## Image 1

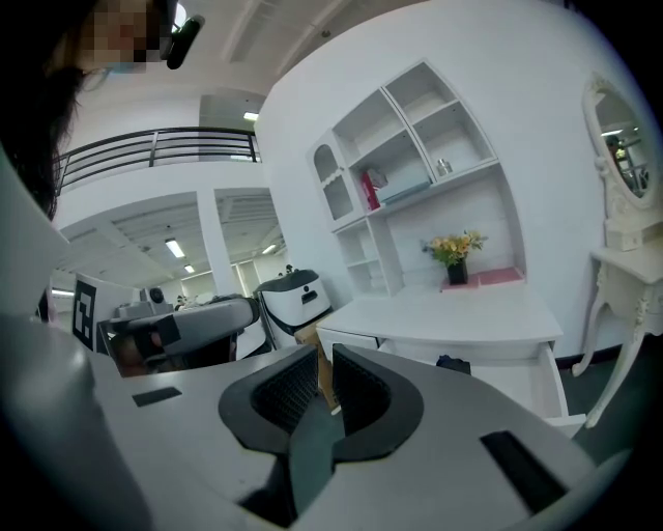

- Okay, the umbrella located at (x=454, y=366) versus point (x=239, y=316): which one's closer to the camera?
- point (x=239, y=316)
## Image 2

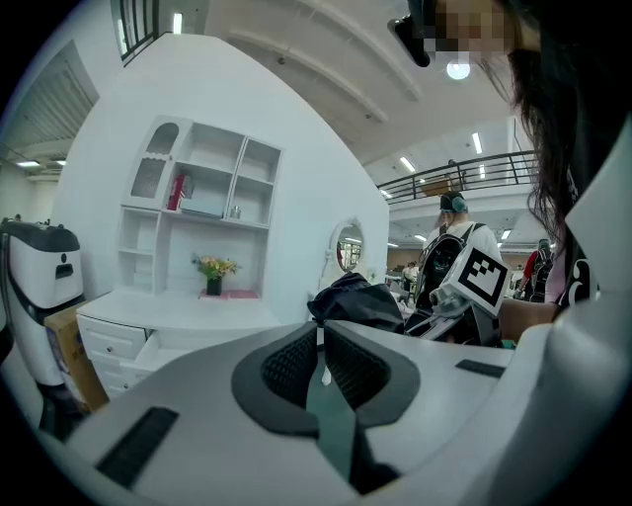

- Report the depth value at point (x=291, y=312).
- ~133.5 cm
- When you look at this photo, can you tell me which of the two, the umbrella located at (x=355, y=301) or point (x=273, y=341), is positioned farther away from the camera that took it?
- the umbrella located at (x=355, y=301)
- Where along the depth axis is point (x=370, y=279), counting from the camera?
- ~179.0 cm
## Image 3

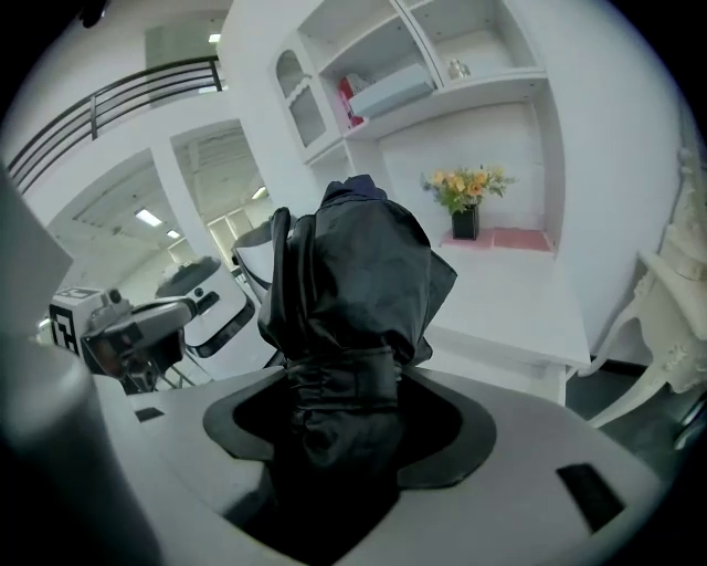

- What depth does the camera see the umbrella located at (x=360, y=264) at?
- ~9.5 cm
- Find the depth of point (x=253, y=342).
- ~101.8 cm
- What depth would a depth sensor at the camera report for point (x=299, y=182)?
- ~115.3 cm
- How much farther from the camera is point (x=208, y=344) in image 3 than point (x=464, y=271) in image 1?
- 15.6 cm
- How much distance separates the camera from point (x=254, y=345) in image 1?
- ~94.5 cm
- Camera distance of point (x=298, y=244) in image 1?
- ~175.8 cm
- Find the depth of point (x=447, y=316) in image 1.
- ~48.0 cm
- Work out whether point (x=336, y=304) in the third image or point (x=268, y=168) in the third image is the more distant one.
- point (x=268, y=168) in the third image
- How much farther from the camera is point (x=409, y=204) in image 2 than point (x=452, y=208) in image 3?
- 284.9 cm
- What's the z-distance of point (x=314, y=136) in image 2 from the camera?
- ~138.2 cm
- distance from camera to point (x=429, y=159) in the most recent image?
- ~57.4 cm
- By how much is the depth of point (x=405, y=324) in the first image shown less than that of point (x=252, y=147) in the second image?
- 37.8 cm
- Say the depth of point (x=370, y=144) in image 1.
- ~90.6 cm
